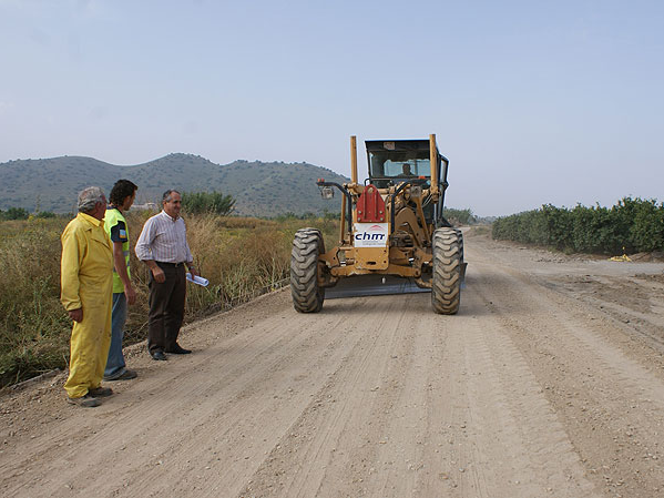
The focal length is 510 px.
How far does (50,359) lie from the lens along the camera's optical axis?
5.39 meters

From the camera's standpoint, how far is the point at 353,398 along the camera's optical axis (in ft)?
14.0

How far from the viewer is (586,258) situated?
20987 mm

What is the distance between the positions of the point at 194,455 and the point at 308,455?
0.74 meters

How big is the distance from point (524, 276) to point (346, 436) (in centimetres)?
1095

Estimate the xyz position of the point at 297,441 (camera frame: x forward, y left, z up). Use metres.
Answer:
(3.46, 0.23, -1.31)

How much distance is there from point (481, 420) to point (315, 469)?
4.50 feet

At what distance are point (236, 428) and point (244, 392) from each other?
2.61 feet

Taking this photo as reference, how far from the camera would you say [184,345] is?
623 cm

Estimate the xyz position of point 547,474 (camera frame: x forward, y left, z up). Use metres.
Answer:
(2.98, -1.25, -1.31)

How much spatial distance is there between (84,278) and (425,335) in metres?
4.02

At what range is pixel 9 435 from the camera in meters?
3.67

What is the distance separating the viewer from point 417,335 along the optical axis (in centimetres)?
646

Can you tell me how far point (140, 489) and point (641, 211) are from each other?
21.4 meters

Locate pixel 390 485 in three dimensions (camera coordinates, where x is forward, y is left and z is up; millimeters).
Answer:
(2875, -331, -1332)

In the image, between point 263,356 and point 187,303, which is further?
point 187,303

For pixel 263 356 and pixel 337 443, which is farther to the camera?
pixel 263 356

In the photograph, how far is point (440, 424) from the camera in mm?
3693

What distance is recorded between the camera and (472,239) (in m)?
45.2

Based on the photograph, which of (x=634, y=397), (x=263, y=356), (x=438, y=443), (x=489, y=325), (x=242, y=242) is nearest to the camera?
(x=438, y=443)

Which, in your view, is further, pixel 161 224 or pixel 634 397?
pixel 161 224

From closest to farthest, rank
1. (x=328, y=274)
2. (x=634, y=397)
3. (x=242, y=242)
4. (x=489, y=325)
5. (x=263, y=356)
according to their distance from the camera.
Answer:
(x=634, y=397)
(x=263, y=356)
(x=489, y=325)
(x=328, y=274)
(x=242, y=242)

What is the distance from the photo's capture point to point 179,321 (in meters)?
5.76
